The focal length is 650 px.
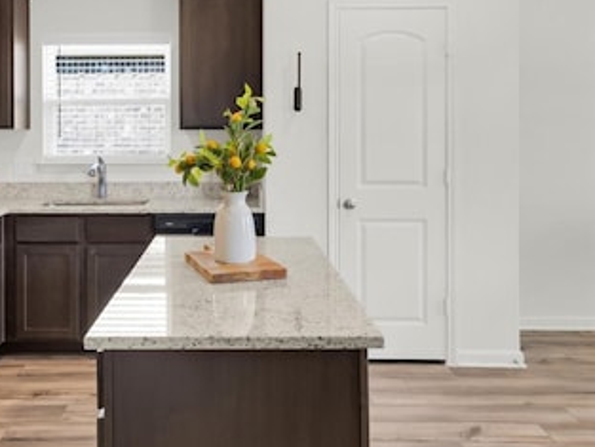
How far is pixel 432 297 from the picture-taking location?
13.3 feet

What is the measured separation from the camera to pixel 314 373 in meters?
1.66

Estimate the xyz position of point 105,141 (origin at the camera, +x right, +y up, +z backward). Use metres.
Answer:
(-1.38, 0.58, -4.52)

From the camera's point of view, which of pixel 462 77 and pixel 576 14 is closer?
pixel 462 77

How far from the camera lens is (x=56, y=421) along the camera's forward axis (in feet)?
10.4

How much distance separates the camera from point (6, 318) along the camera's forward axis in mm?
3941

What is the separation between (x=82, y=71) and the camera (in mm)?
4455

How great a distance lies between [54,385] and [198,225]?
120cm

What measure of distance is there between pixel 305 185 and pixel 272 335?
93.8 inches

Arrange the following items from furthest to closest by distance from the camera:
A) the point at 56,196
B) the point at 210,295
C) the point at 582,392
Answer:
the point at 56,196, the point at 582,392, the point at 210,295

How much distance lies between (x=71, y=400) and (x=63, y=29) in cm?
251

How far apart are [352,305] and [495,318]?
8.16ft

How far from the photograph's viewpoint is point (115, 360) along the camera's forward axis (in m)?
1.61

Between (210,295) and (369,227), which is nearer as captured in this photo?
(210,295)

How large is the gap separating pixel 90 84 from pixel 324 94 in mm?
1782

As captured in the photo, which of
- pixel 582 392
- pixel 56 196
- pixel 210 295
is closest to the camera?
pixel 210 295

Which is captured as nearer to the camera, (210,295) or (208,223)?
(210,295)

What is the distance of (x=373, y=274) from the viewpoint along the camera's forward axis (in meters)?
3.99

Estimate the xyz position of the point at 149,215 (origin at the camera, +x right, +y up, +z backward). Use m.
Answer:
(-0.91, 0.05, -3.96)

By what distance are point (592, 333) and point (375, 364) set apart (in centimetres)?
173

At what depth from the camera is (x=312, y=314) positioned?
1732 millimetres

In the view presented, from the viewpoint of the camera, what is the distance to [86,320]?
3.99m

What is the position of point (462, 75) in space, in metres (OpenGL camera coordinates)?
(0.97, 0.88, -3.88)
